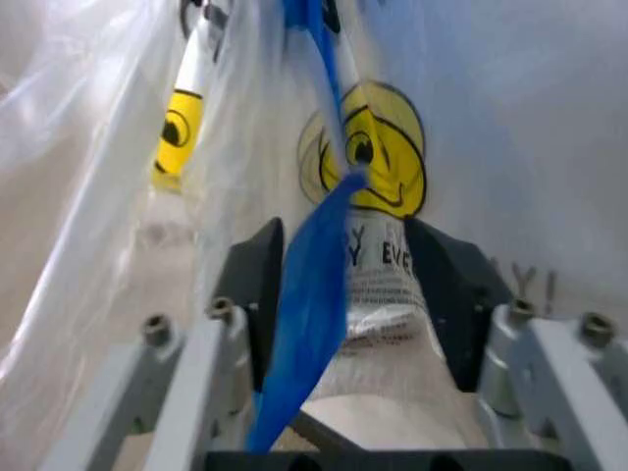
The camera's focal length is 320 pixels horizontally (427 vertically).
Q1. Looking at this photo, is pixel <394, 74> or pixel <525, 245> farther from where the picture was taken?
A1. pixel <394, 74>

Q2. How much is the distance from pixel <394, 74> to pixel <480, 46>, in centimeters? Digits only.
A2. 5.6

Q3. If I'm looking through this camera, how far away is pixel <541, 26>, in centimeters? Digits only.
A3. 9.5

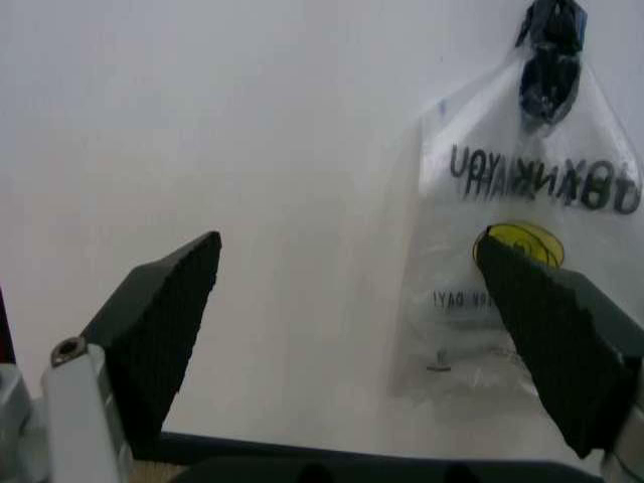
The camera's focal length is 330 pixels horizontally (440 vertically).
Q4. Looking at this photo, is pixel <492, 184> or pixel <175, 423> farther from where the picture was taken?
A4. pixel <175, 423>

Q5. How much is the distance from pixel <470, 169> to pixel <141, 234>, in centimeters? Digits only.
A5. 47.3

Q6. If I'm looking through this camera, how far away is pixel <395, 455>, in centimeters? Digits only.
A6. 57.8

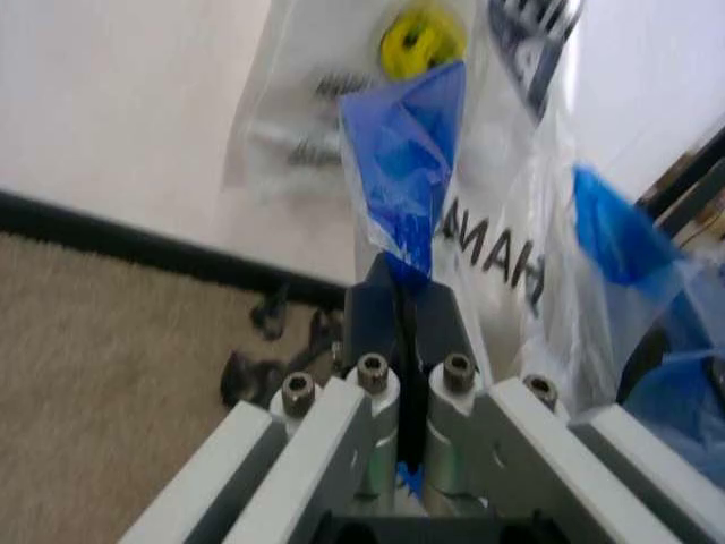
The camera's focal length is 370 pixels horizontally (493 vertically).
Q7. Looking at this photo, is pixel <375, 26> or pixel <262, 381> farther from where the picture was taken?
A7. pixel <262, 381>

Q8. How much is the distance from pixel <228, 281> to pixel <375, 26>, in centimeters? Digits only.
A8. 35.5

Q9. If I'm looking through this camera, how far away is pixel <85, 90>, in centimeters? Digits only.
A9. 37.3

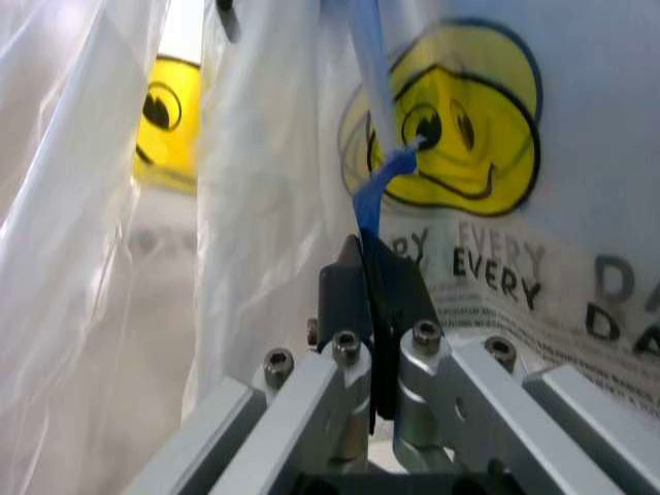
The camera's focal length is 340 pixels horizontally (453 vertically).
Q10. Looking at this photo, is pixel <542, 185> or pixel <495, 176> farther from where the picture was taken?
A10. pixel <495, 176>

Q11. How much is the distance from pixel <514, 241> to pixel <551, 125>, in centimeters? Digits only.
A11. 4.6

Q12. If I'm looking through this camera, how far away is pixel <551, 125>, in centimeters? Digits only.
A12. 11.3

